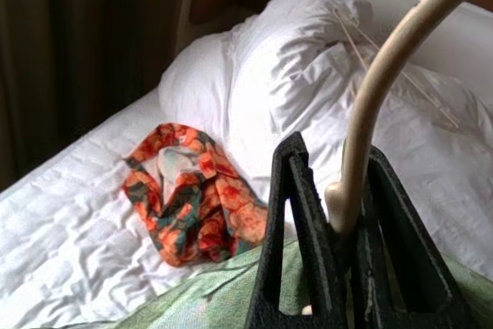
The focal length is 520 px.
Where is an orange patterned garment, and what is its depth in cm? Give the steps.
Location: (198, 205)
Edges: (147, 230), (232, 167)
Span in the image = √((232 − 147)² + (230 − 167)²) = 106 px
Actual span ≈ 22.6 cm
Depth = focal length × actual span / span in the image = 520 × 22.6 / 106 = 110.9 cm
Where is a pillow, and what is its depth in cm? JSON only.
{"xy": [482, 48], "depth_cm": 145.9}
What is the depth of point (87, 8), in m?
1.945
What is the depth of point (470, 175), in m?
1.094
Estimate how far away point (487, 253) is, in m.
1.056
